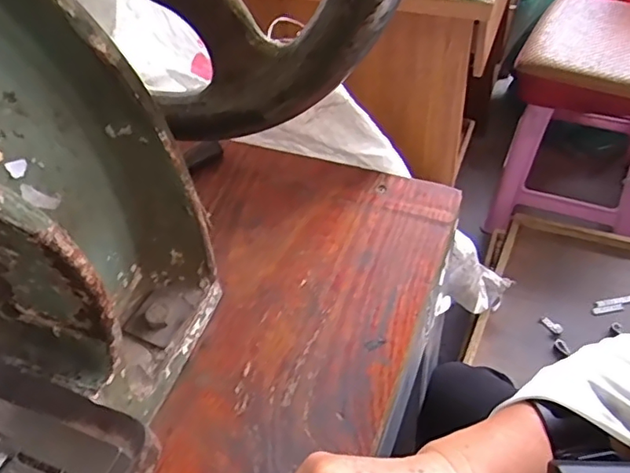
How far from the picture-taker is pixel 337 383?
38.8cm

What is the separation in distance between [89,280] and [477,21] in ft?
2.125

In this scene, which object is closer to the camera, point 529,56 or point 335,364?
point 335,364

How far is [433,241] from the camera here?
0.465 m

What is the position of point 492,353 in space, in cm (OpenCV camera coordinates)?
(32.5, 21.4, 98.6)

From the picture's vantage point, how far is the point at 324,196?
1.662 feet

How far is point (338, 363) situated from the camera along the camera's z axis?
39.7cm

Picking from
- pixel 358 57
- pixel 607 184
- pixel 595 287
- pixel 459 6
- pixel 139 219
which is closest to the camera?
pixel 358 57

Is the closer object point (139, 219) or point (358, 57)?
point (358, 57)

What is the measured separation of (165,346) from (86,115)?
166 millimetres

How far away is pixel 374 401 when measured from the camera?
1.240 feet

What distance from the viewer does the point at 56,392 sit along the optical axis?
0.322 m

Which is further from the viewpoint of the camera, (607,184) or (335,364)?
(607,184)

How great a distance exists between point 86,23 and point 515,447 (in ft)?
1.046

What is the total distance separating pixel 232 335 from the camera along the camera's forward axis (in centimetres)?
42.5

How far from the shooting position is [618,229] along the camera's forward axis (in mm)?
1225

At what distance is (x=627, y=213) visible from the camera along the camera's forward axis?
118.6 centimetres

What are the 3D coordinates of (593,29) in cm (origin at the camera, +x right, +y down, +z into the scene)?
(58.4, -43.4, 113.6)

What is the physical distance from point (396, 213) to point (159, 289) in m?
0.212

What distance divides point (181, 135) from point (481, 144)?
52.77 inches

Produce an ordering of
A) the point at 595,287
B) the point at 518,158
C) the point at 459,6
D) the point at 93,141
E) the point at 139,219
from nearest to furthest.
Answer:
the point at 93,141 → the point at 139,219 → the point at 459,6 → the point at 595,287 → the point at 518,158

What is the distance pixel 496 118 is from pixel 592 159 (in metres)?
0.284

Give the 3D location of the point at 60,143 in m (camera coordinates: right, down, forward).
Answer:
(-0.153, -0.056, 0.336)
